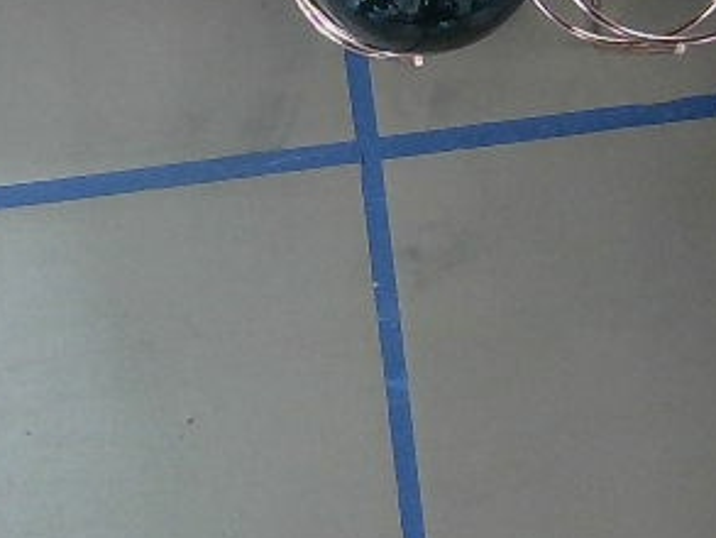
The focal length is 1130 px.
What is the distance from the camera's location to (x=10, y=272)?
49.2 centimetres

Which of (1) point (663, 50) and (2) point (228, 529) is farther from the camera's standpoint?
(2) point (228, 529)

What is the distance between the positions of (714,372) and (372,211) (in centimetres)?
16.5

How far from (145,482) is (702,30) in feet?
1.025

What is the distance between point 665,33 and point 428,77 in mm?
103

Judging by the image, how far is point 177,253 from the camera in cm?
49.2

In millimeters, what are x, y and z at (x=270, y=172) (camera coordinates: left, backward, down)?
(38, -487, -42)

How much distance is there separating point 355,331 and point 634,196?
134mm

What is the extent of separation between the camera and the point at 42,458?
0.507 m

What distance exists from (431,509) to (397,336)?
0.080 meters

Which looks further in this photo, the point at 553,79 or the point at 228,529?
the point at 228,529

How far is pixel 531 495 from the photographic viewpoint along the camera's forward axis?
0.516m

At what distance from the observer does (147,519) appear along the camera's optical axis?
514 mm

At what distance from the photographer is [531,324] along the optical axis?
502 mm

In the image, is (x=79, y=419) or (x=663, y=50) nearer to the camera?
(x=663, y=50)

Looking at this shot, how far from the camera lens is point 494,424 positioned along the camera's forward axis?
0.510 m

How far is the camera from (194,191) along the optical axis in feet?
1.600

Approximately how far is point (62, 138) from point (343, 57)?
0.127 meters

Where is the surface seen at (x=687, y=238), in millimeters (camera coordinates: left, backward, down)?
(-142, -497, -14)

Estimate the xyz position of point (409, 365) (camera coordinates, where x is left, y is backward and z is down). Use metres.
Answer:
(-0.022, -0.504, 0.042)

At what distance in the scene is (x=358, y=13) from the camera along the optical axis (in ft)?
1.037
